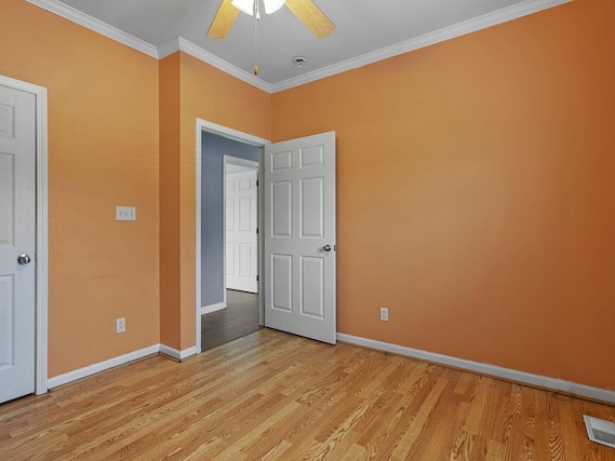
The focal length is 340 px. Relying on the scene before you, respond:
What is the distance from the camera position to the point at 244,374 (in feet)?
8.56

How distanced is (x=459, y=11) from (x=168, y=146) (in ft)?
8.30

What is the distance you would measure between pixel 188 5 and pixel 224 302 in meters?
3.53

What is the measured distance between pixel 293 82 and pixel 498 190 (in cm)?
228

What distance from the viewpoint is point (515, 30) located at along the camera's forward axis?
2523 millimetres

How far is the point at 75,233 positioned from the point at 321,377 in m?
2.12

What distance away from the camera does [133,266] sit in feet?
9.26

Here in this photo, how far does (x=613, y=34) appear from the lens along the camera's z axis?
2.24m

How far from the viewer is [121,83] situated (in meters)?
2.74

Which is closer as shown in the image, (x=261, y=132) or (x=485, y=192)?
(x=485, y=192)

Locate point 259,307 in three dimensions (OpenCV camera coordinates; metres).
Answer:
(-0.54, 0.87, 3.83)

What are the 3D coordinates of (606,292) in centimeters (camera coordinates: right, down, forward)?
(192, 40, 226)

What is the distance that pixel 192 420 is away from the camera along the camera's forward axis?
78.4 inches

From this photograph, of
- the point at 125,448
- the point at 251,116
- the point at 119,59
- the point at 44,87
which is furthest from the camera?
the point at 251,116

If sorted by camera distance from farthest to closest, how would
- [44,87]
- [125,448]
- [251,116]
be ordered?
[251,116], [44,87], [125,448]

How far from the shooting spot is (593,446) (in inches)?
72.0

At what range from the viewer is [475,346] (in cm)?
269

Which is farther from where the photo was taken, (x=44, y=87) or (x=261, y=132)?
(x=261, y=132)

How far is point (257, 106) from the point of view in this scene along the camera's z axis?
3668 millimetres

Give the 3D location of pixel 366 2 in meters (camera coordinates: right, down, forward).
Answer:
(0.42, -1.60, 2.41)

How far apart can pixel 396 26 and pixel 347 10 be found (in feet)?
1.50

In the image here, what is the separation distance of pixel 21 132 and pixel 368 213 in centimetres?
268
